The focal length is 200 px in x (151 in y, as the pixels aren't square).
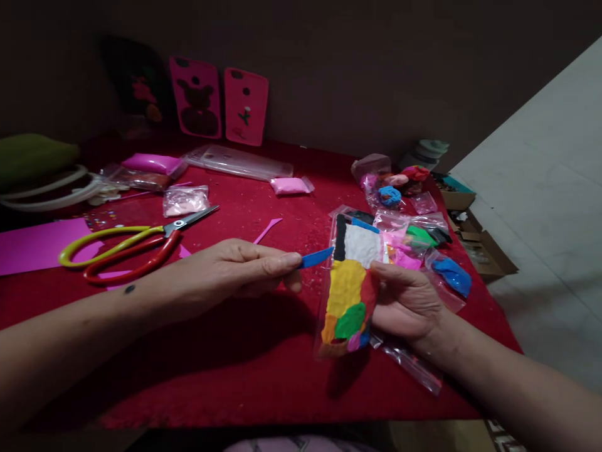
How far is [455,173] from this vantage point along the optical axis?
5.012ft

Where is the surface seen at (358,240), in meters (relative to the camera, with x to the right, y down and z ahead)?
(0.057, 0.019, 0.190)

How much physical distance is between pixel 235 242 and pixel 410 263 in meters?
0.24

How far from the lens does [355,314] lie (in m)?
0.16

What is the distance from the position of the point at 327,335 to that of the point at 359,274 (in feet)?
0.22

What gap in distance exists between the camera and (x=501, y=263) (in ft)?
3.69

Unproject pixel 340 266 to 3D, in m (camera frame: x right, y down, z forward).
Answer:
(0.034, 0.045, 0.163)

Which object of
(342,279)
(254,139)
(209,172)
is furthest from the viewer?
(254,139)

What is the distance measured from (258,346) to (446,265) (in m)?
0.28

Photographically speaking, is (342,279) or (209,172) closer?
(342,279)

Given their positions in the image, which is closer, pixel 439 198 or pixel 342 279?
pixel 342 279

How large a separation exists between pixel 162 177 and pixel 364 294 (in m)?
0.35

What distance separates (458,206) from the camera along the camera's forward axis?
1.35m

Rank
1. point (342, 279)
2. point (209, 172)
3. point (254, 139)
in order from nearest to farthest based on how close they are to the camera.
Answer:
point (342, 279) → point (209, 172) → point (254, 139)

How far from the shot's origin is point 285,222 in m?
0.31

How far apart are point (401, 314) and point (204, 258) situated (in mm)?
183

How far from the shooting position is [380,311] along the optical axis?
0.19 metres

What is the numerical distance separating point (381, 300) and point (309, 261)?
0.353 feet

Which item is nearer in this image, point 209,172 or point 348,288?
point 348,288

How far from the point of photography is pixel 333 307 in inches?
5.79

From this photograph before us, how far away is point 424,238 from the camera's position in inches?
11.25

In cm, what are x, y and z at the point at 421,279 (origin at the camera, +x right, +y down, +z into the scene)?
(11.3, 6.6, 17.4)

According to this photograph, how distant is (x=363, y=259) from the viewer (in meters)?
0.18
